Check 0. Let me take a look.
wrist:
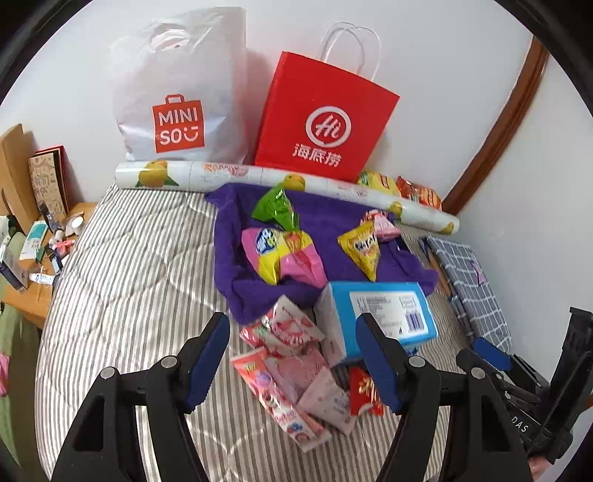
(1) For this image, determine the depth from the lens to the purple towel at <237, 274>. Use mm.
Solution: 245
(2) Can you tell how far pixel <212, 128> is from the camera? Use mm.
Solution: 310
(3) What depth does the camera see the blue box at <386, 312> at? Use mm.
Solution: 248
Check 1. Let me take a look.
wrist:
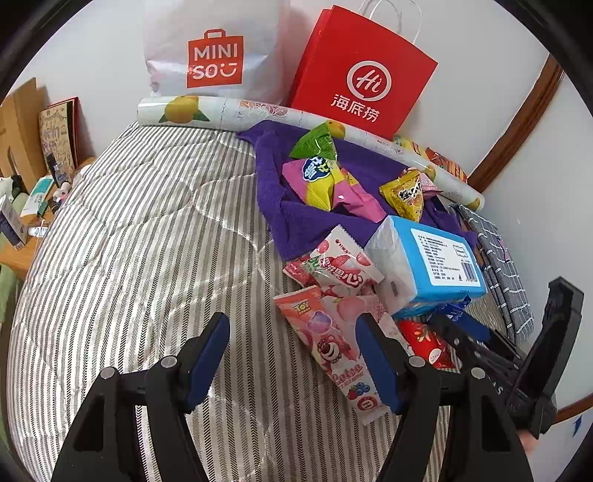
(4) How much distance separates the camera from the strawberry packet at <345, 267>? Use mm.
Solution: 206
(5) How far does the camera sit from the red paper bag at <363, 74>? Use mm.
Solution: 288
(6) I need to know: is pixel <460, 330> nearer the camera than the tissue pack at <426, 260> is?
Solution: yes
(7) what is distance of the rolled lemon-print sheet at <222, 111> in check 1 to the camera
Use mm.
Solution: 283
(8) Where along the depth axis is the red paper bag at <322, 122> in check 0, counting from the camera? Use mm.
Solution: 356
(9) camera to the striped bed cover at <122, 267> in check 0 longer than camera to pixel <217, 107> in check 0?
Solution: no
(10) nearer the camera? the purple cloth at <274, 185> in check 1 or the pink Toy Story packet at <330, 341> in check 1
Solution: pink Toy Story packet
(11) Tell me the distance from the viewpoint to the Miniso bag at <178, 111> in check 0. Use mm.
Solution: 273
